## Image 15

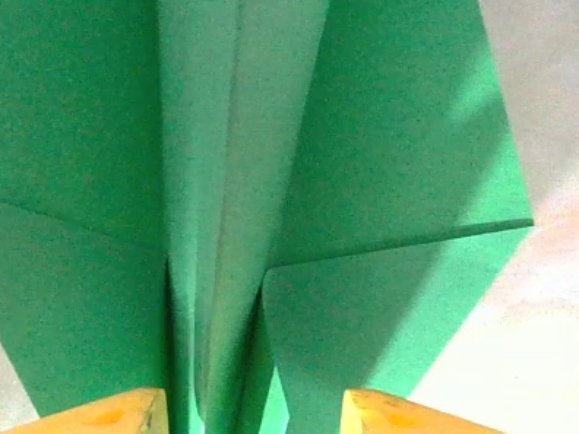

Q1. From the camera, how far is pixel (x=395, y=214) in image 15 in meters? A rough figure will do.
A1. 0.11 m, roughly.

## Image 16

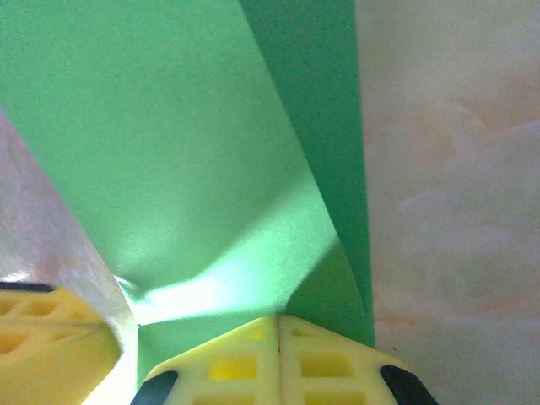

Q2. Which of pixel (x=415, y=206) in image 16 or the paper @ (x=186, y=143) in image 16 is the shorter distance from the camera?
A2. Pixel (x=415, y=206) in image 16, I think.

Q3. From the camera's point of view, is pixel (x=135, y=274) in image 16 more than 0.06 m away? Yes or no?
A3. yes

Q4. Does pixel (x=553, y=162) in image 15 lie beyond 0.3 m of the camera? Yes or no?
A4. no

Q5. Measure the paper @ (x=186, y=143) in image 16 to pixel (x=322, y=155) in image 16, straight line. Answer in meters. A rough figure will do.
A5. About 0.04 m.

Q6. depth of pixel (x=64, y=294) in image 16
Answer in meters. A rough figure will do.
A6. The depth is 0.12 m.

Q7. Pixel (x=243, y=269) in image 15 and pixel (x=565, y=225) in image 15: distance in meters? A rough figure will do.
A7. 0.08 m or so.

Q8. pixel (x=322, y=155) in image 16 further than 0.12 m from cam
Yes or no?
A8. no

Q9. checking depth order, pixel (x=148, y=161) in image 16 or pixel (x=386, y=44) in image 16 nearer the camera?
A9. Pretty sure it's pixel (x=386, y=44) in image 16.

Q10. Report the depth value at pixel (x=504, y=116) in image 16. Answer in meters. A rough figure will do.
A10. I'd say 0.06 m.

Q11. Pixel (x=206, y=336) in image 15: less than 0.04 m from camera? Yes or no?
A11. no

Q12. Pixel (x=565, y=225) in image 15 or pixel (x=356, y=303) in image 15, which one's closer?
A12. Should be pixel (x=356, y=303) in image 15.

